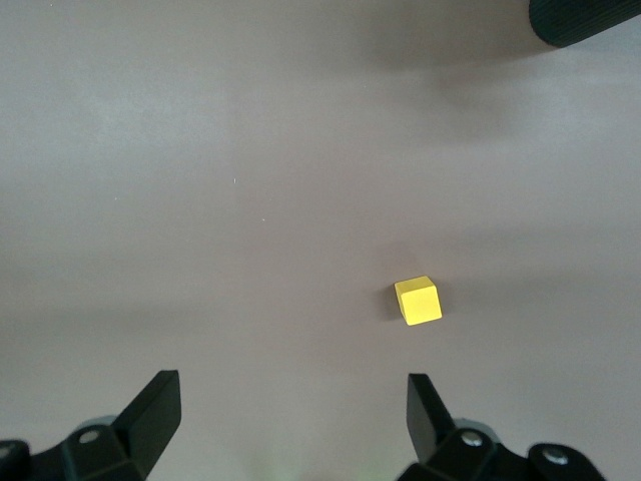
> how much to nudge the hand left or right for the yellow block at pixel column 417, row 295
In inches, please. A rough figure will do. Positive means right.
+6
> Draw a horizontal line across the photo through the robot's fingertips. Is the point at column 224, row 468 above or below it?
below
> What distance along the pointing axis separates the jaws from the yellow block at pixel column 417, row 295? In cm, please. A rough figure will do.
36
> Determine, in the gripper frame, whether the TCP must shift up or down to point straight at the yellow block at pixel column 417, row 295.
down
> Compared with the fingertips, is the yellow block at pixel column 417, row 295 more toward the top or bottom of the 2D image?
top
